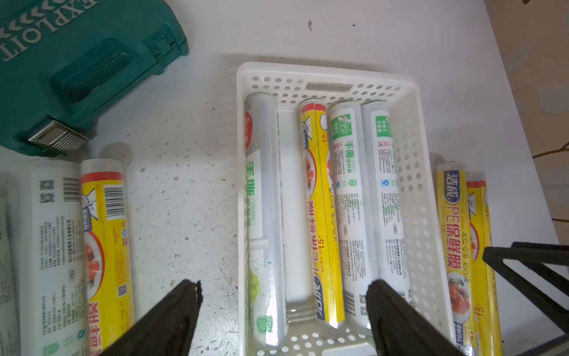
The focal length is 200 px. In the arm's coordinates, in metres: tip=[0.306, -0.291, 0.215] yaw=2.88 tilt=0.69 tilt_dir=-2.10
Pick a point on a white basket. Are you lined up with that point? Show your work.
White basket: pixel (283, 80)
Spot straight below the gripper: (257, 245)
Gap right in the image: about 0.028 m
Gap up in the image: about 0.197 m
Image right, in the arm's axes = (cos(yaw), sin(yaw)) = (cos(2.88), sin(2.88)) = (-0.966, 0.259)
Image up, in the arm's axes = (-sin(yaw), cos(yaw)) = (-0.259, -0.966)
Move = gap right * image right + gap up * image up = 0.028 * (-0.966, 0.259) + 0.197 * (-0.259, -0.966) = (-0.078, -0.183) m
Goal = tip + move = (0.306, -0.291) + (-0.078, -0.183) = (0.228, -0.474) m
Length of the move = sqrt((-0.078)^2 + (-0.183)^2) = 0.199 m
Lined up (within 0.02 m)? 0.199 >= 0.02, so no
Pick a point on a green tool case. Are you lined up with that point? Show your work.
Green tool case: pixel (80, 49)
Spot straight below the gripper: (257, 245)
Gap right in the image: about -0.212 m
Gap up in the image: about 0.216 m
Image right, in the arm's axes = (cos(yaw), sin(yaw)) = (cos(2.88), sin(2.88)) = (-0.966, 0.259)
Image up, in the arm's axes = (-sin(yaw), cos(yaw)) = (-0.259, -0.966)
Move = gap right * image right + gap up * image up = -0.212 * (-0.966, 0.259) + 0.216 * (-0.259, -0.966) = (0.149, -0.264) m
Goal = tip + move = (0.306, -0.291) + (0.149, -0.264) = (0.455, -0.555) m
Length of the move = sqrt(0.149^2 + (-0.264)^2) = 0.303 m
Lined up (within 0.02 m)? 0.303 >= 0.02, so no
